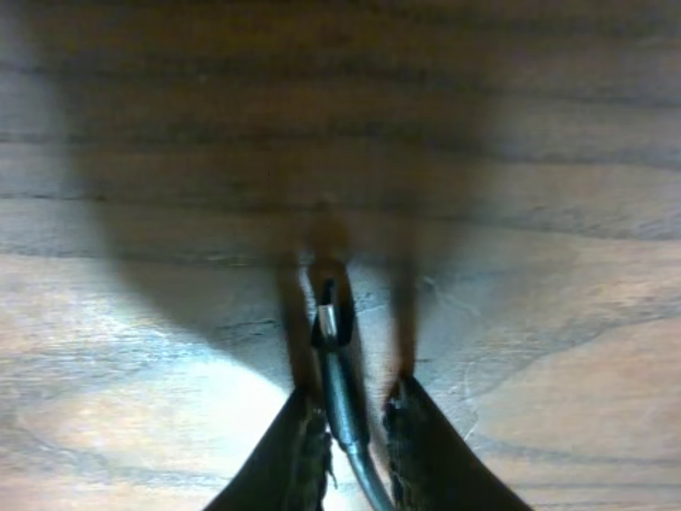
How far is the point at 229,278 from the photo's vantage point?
76mm

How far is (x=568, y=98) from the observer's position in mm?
62

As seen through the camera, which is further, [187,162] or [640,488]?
[640,488]

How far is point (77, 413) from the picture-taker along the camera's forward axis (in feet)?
0.309

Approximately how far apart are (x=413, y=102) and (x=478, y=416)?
7.6 cm

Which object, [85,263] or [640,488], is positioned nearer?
[85,263]

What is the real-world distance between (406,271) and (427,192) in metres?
0.015

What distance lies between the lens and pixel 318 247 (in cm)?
7.4

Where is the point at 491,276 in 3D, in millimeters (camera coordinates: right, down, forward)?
(26, 4, 81)

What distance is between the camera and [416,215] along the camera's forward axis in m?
0.072

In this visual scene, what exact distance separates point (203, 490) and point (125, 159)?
0.297ft

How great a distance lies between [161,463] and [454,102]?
0.101 m

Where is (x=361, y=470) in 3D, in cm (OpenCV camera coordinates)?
(0.5, 5.0, 10.8)

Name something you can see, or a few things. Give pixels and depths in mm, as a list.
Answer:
- charger (336,372): 89 mm

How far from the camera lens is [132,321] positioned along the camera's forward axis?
81 millimetres

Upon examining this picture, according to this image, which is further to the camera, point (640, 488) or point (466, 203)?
point (640, 488)

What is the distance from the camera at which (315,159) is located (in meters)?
0.065

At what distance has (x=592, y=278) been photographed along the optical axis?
0.272ft
